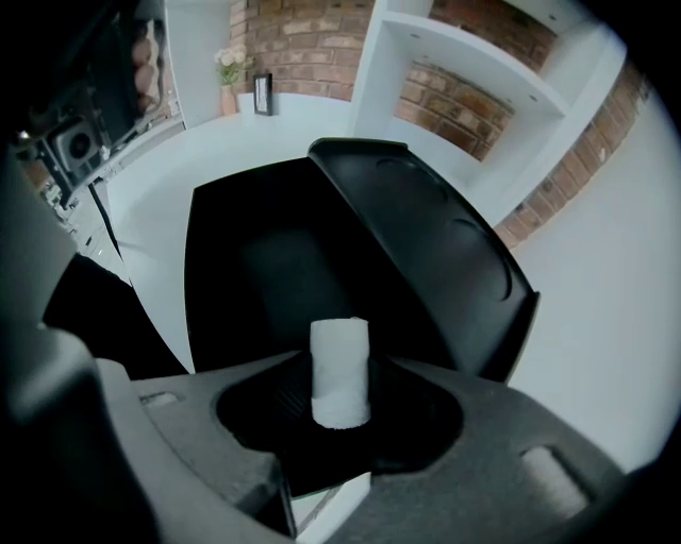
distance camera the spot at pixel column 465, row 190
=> about 13.4 in
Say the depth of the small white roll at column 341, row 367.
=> about 3.3 in
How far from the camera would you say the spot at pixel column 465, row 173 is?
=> about 13.1 in
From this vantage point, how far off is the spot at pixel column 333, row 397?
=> about 3.1 in
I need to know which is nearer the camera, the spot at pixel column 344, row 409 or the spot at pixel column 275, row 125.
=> the spot at pixel column 344, row 409
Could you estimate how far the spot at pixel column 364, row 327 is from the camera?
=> about 3.8 in
